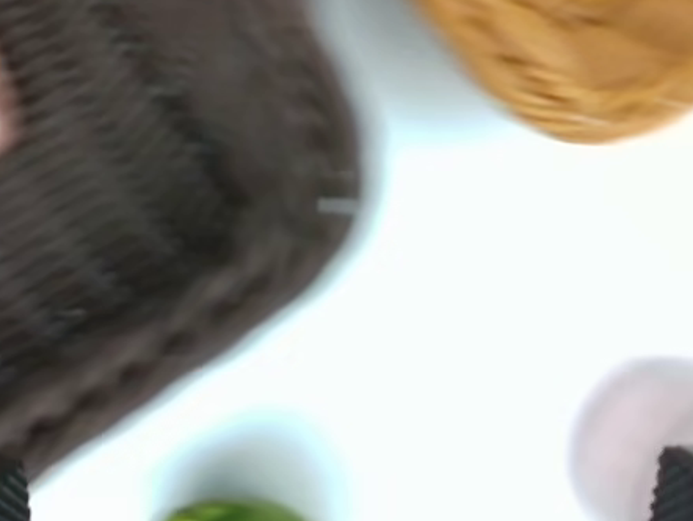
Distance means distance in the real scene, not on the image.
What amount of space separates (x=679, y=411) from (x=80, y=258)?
17.2 centimetres

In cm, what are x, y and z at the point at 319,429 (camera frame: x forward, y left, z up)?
(26.8, 0.8, -4.7)

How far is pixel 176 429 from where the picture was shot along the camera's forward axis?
0.881 feet

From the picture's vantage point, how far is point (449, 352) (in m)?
0.268

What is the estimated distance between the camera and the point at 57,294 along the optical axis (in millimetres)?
268

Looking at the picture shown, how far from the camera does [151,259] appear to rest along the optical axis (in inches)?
10.55

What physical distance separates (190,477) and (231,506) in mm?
18

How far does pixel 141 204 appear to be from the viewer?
26.8 cm

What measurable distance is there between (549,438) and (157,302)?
11.5cm

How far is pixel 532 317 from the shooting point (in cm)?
26.8

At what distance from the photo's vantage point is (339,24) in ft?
0.886

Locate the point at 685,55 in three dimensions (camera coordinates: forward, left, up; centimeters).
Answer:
(23.8, -8.3, 5.0)

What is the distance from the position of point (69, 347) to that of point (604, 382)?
0.150 m

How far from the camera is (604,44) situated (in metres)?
0.256

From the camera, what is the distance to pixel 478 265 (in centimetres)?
26.9

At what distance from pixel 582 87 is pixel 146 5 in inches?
4.66

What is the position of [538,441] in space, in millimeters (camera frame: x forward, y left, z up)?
(267, -53, -50)
